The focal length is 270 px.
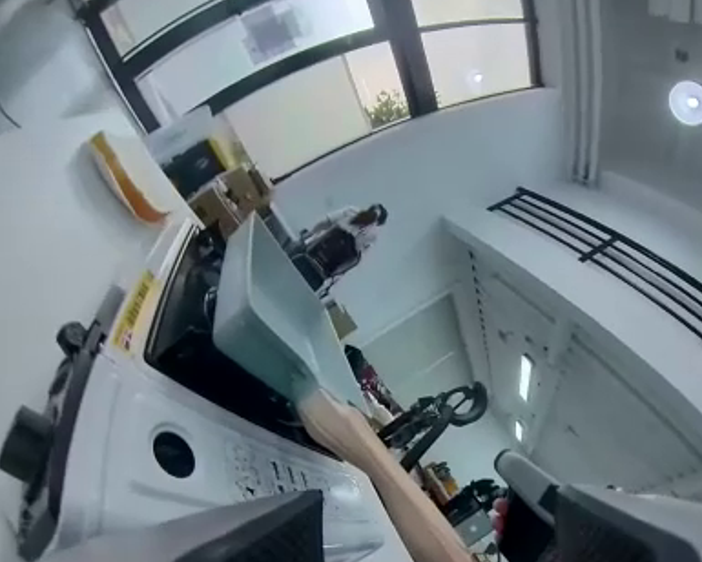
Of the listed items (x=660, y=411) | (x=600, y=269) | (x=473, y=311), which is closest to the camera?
(x=660, y=411)

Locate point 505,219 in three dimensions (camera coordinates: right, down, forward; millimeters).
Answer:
(1696, -772, 2832)

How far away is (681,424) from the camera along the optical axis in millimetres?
892

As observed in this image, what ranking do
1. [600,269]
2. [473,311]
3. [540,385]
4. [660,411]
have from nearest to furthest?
[660,411], [600,269], [540,385], [473,311]

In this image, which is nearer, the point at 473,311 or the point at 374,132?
the point at 374,132

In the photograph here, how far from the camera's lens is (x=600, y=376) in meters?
1.768

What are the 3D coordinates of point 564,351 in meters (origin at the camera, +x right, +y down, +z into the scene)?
(2.191, 0.654, 2.217)

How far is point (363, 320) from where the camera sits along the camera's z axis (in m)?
3.527

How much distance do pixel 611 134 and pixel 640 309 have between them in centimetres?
267.0

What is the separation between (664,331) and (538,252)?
133.6 centimetres

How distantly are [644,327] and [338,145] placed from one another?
3.194 m

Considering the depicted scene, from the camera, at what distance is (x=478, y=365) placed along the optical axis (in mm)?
4140

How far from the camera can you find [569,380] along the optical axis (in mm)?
2227

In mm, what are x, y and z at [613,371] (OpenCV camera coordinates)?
(2263, 694, 1595)

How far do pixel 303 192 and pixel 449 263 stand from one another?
1964 millimetres

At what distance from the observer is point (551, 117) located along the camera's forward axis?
280.9 cm

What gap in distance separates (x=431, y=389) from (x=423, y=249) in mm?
2577

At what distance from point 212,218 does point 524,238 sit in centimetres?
275.4

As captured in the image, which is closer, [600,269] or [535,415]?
[600,269]

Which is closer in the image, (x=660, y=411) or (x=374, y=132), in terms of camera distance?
(x=660, y=411)

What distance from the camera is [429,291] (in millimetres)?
3590

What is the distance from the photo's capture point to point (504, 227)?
2739mm

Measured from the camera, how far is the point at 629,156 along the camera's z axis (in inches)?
91.11
